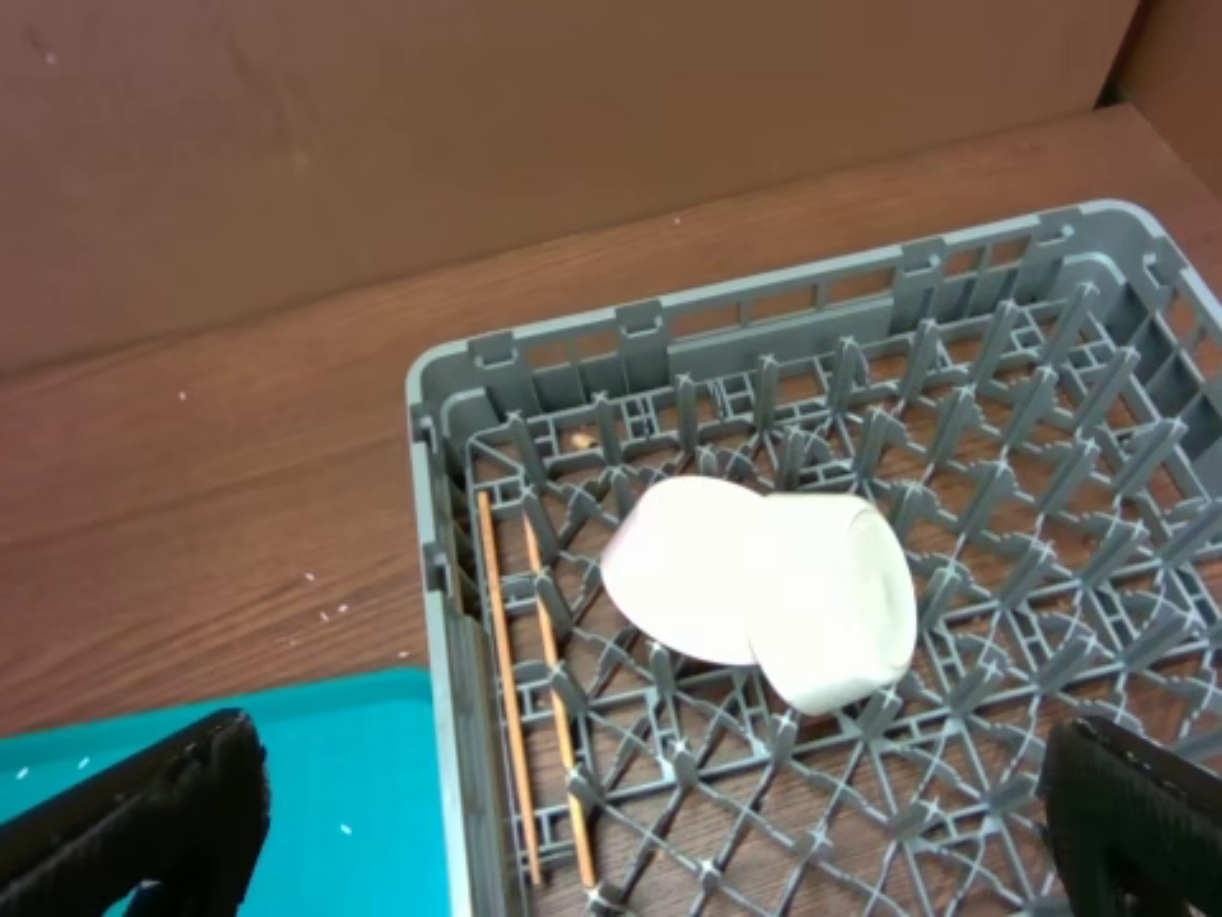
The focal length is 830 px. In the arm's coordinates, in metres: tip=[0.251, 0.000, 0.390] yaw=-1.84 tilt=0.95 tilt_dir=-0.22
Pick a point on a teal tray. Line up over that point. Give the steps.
Teal tray: at (352, 857)
Going straight down, the gripper lands at: (706, 891)
Error right in the picture: about -0.197 m
Error up in the picture: about 0.016 m
Picture right, in the arm's axes = (cos(yaw), sin(yaw)) = (cos(-1.84), sin(-1.84)) = (-0.266, -0.964)
Picture up, in the arm's axes = (-sin(yaw), cos(yaw)) = (0.964, -0.266)
Move = error right * picture right + error up * picture up = -0.197 * (-0.266, -0.964) + 0.016 * (0.964, -0.266) = (0.068, 0.186) m
New position = tip + move = (0.251, 0.000) + (0.068, 0.186) = (0.319, 0.186) m
Distance to move = sqrt(0.068^2 + 0.186^2) = 0.198 m
Lined up before the move (within 0.02 m)? 0.198 >= 0.02, so no
